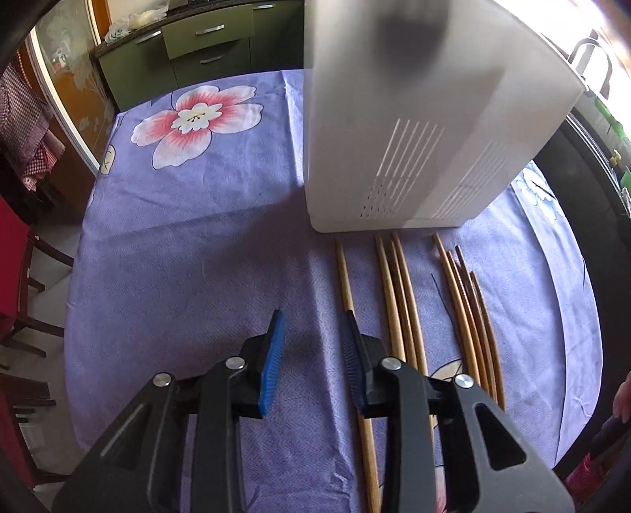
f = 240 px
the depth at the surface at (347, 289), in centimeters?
14.6 centimeters, roughly.
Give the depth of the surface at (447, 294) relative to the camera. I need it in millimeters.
Maybe 151 millimeters.
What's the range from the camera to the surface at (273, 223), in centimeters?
The depth is 16.5 centimeters.
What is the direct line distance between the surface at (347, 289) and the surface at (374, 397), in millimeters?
I get 85 millimeters.
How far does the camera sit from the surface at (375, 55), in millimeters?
52 millimeters or so.
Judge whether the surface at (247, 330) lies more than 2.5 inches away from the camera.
yep
